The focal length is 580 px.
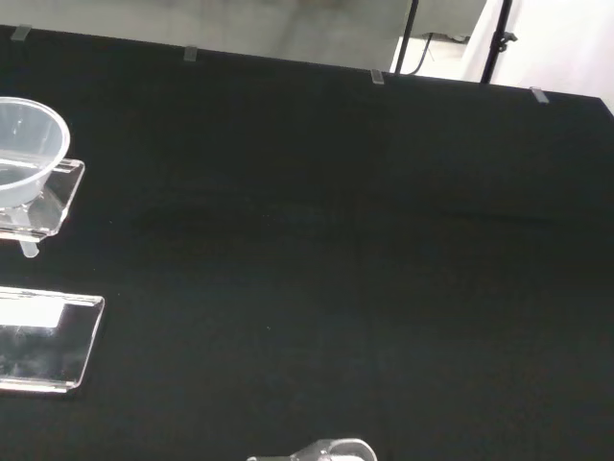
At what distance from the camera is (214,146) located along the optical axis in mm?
771

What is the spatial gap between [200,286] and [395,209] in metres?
0.274

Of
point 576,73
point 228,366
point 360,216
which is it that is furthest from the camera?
point 576,73

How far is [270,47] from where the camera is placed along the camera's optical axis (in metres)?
1.248

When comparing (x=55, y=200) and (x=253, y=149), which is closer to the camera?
(x=55, y=200)

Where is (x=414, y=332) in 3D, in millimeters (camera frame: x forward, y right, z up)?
(606, 108, -104)

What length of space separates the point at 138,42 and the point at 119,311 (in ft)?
1.713

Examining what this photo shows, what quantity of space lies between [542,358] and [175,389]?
0.370 metres

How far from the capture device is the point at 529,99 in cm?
100.6

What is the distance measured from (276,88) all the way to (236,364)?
0.491 m

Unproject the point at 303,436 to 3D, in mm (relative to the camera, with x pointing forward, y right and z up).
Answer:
(505, -5, -176)

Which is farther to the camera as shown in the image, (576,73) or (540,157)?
(576,73)

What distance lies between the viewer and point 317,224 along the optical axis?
2.286 feet

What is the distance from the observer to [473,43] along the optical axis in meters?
1.314

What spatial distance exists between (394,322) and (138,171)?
354 mm

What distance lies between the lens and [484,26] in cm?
125.9

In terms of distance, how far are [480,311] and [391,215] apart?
162 millimetres

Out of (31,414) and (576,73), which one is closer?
(31,414)

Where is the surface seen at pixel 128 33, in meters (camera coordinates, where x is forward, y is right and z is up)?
(1.201, -0.369, 0.404)

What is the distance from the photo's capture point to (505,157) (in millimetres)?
866

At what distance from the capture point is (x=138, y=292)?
58.3 centimetres

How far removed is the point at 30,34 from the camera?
2.913 ft

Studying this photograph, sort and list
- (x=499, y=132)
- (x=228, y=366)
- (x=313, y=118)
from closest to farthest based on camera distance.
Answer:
1. (x=228, y=366)
2. (x=313, y=118)
3. (x=499, y=132)
